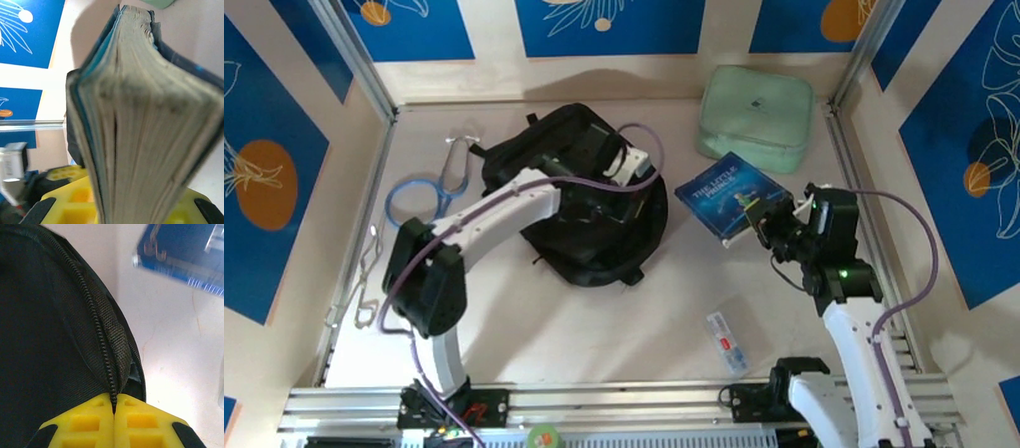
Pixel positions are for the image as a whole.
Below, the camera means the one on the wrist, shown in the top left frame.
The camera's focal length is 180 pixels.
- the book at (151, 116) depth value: 52 millimetres.
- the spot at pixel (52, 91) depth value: 798 millimetres.
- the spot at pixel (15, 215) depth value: 246 millimetres.
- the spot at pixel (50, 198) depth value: 64 millimetres.
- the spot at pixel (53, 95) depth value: 818 millimetres.
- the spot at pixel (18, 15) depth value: 499 millimetres.
